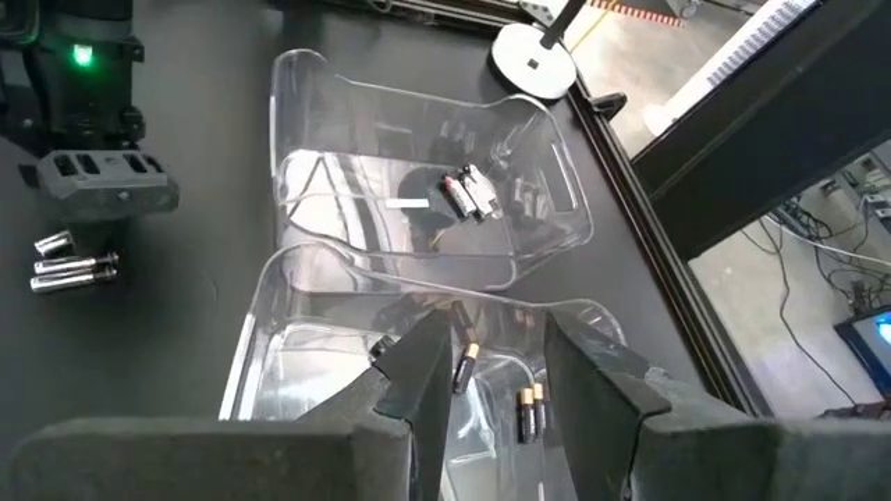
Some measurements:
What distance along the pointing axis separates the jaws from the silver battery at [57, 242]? About 203 millimeters
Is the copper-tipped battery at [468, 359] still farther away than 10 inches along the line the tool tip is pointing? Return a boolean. False
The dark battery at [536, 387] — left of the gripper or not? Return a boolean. False
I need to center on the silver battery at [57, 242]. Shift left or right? Left
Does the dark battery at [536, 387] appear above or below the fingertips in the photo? Below
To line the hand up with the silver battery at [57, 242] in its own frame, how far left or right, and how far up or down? Left: 295 millimeters / down: 49 millimeters
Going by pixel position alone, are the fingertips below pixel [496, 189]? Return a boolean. True
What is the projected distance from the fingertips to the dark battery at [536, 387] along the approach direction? About 224 millimeters
